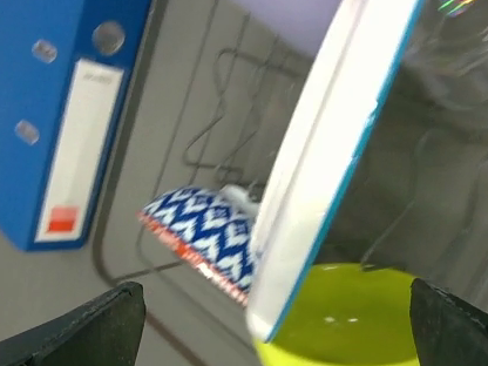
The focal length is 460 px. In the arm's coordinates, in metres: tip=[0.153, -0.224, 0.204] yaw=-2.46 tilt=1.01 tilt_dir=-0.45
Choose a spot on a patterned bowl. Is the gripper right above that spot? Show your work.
Patterned bowl: pixel (204, 224)
Spot straight below the gripper: (287, 288)
Error right in the image ≈ -0.105 m
Error up in the image ≈ 0.025 m
Image right, in the arm's axes = (cos(yaw), sin(yaw)) = (cos(-2.46), sin(-2.46)) = (-0.777, -0.630)
Image up, in the arm's axes = (-sin(yaw), cos(yaw)) = (0.630, -0.777)
Move = error right × image right + error up × image up = -0.105 × (-0.777, -0.630) + 0.025 × (0.630, -0.777) = (0.097, 0.047) m
Goal = tip + move = (0.153, -0.224) + (0.097, 0.047) = (0.250, -0.177) m
Length of the move = √(0.097² + 0.047²) = 0.108 m
Lined up (within 0.02 m)? 0.108 ≥ 0.02, so no
